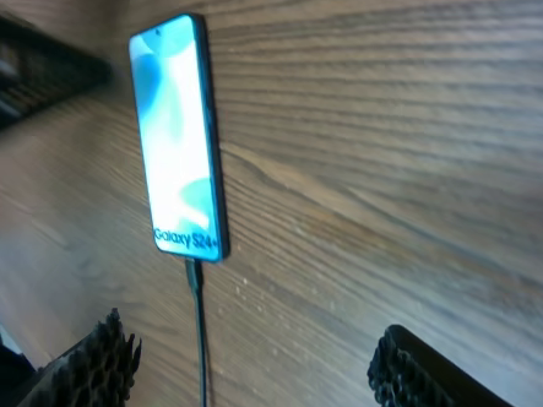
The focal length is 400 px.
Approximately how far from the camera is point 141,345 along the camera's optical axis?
35.5 cm

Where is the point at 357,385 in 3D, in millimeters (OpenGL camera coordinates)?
(47, -100, -221)

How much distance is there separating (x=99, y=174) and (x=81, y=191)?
42 millimetres

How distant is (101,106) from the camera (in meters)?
0.325

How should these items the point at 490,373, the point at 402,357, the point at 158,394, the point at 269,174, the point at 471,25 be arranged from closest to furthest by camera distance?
the point at 402,357 < the point at 471,25 < the point at 490,373 < the point at 269,174 < the point at 158,394

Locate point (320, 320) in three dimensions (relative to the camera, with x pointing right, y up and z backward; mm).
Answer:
(28, -67, -229)

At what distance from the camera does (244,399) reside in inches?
11.09

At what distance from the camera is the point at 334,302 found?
0.220 m

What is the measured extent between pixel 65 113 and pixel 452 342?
0.360m

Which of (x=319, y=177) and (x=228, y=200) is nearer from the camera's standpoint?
(x=319, y=177)

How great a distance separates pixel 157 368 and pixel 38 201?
23.7 centimetres

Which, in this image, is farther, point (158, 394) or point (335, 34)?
point (158, 394)

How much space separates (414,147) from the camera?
0.178 metres

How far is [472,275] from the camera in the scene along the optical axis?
0.570ft

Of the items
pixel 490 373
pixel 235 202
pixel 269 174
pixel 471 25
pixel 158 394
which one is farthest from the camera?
pixel 158 394

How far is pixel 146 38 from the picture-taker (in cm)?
26.2

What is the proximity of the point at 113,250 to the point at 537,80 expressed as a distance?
33.0 cm

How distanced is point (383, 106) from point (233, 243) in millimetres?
129

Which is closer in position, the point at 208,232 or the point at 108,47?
the point at 208,232

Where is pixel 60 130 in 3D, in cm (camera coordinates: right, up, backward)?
(-20.3, 7.0, -37.6)

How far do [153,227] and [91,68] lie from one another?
121 mm

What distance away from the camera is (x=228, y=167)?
0.818ft

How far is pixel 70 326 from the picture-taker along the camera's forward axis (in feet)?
1.466
